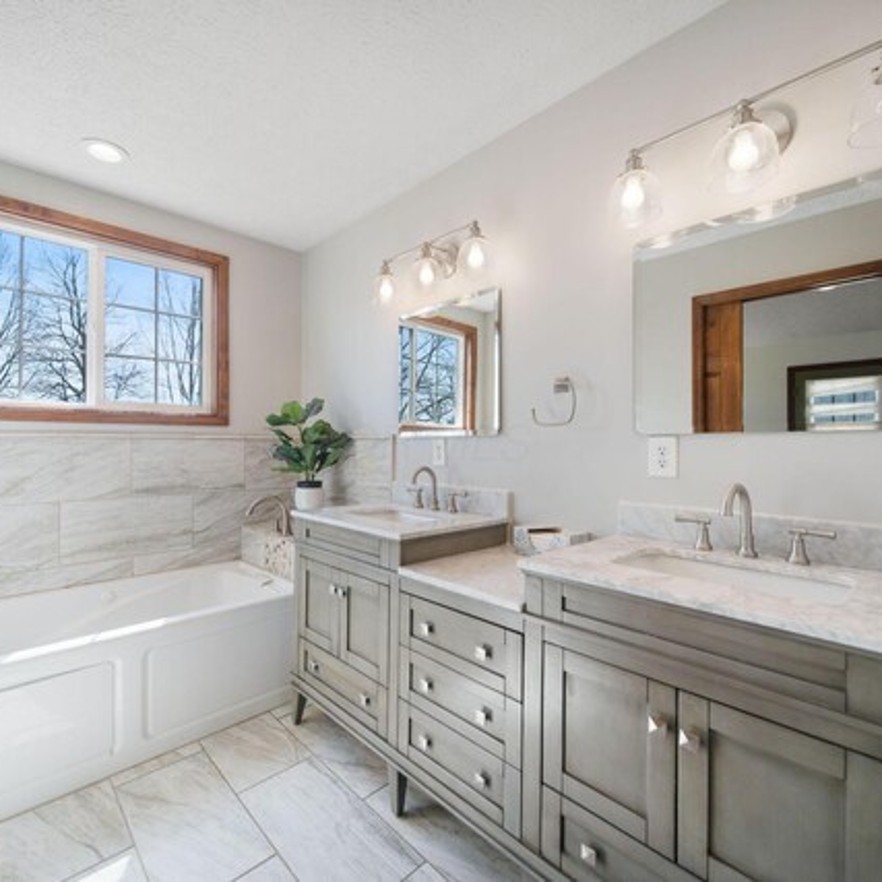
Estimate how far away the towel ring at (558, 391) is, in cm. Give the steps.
Endpoints: (556, 377), (556, 428)
Real size ≈ 18.8 cm
Size in the image = 428 − 377 = 51 px
Focal length ≈ 480 px
Distance = focal length × real size ÷ size in the image = 480 × 18.8 ÷ 51 = 176.9 cm
